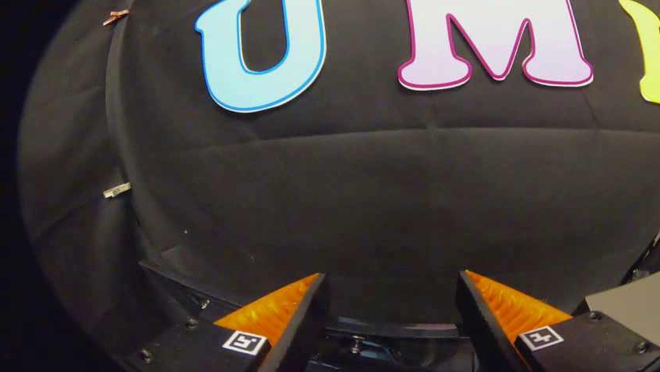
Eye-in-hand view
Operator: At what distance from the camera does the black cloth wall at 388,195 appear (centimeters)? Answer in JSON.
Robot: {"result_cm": 44}
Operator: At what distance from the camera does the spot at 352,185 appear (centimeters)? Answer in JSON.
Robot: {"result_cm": 45}
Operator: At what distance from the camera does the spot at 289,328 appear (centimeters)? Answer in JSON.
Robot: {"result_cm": 9}
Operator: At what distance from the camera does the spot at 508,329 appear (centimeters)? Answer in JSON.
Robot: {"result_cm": 7}
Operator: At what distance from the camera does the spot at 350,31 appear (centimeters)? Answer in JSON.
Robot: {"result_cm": 35}
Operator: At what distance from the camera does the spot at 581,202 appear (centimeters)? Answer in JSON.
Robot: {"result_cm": 32}
